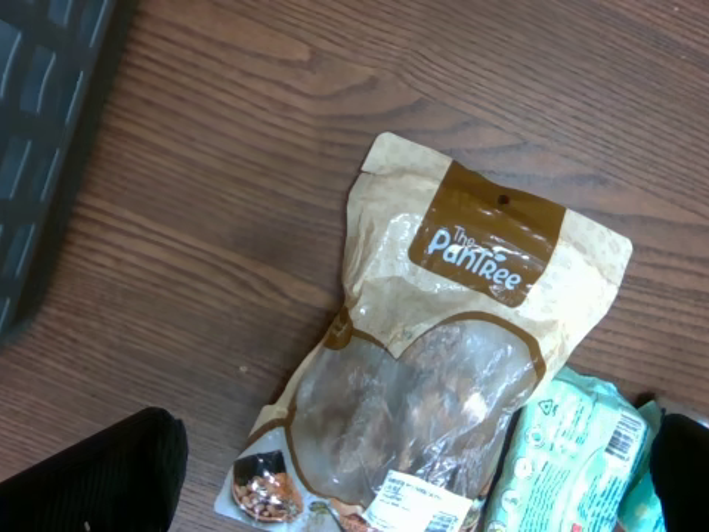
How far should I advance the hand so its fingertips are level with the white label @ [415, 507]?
0.097m
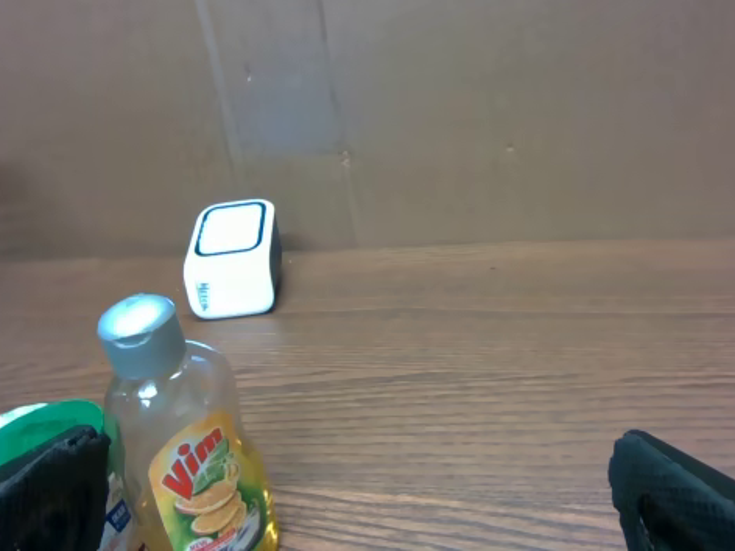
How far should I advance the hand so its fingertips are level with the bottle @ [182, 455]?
0.094m
